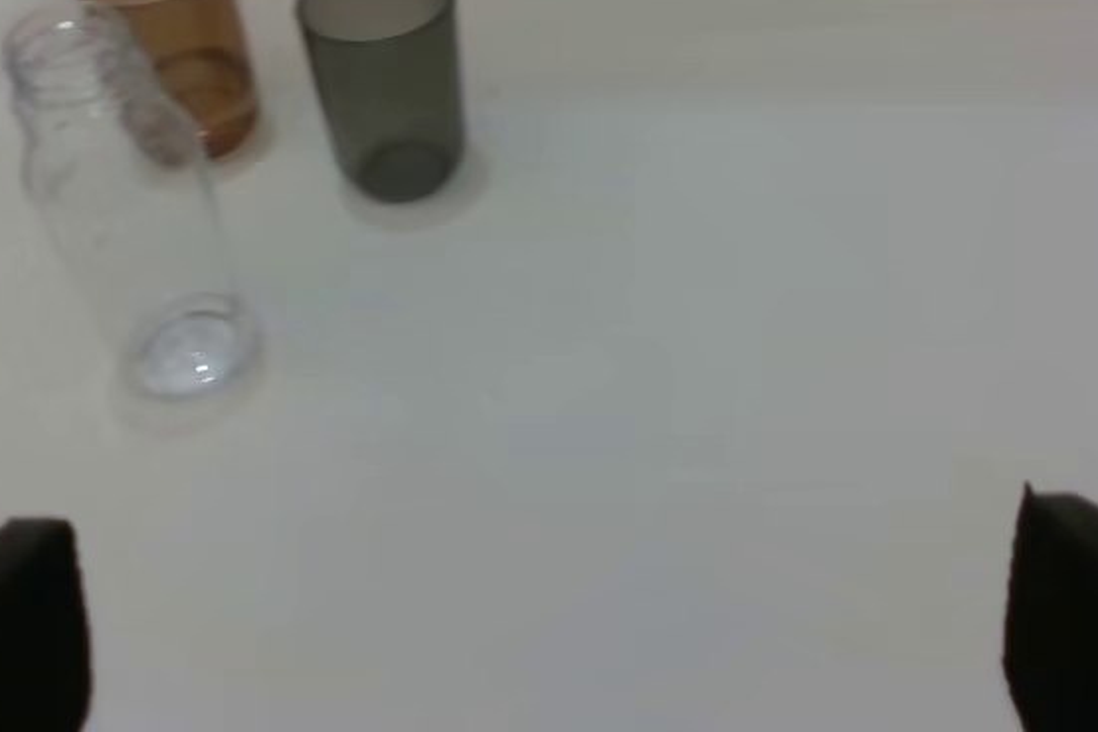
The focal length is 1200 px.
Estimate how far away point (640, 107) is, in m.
0.591
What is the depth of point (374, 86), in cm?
50.3
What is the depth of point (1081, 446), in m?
0.437
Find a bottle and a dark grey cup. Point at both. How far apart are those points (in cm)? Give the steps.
Bottle: at (131, 228), depth ~ 41.5 cm
Dark grey cup: at (384, 70), depth ~ 49.7 cm
Offset across the image ~ 10.3 cm
Depth offset = 49.7 - 41.5 = 8.2 cm
Total distance = sqrt(offset across the image**2 + depth offset**2) = sqrt(10.3**2 + 8.2**2) = 13.2 cm
